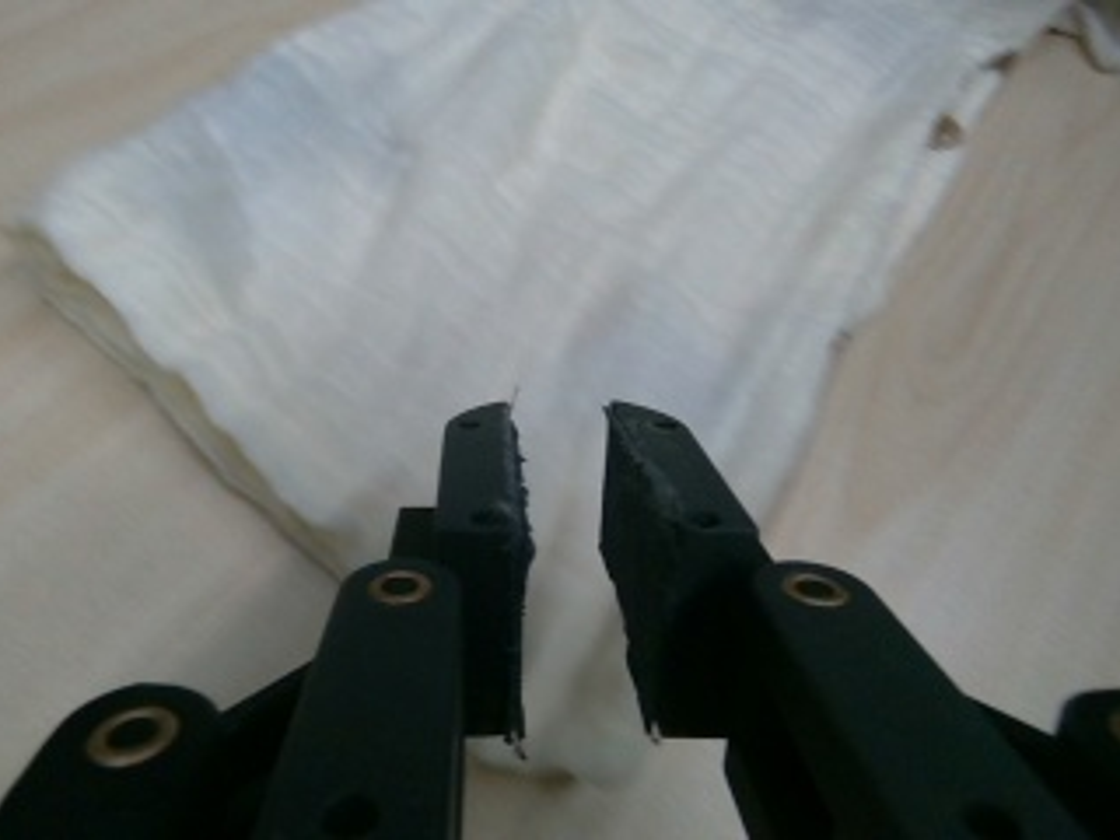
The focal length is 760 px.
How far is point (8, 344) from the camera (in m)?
0.144
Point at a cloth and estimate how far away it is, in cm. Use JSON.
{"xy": [572, 201], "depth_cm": 18.1}
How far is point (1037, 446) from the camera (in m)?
0.165
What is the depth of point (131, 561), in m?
0.128
